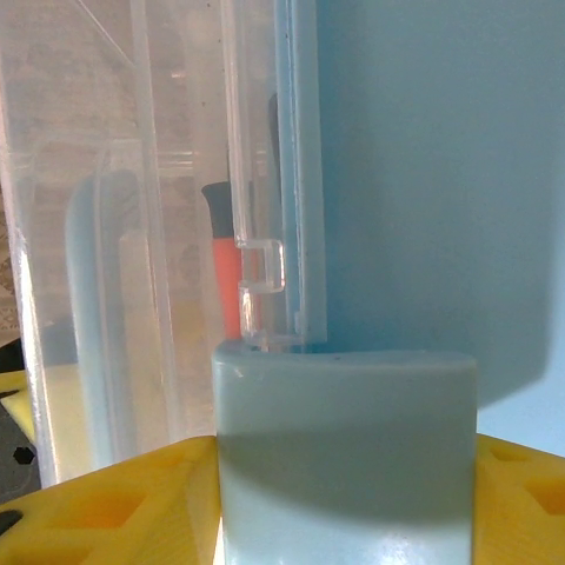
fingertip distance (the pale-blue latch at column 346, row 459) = 1.7 centimeters.
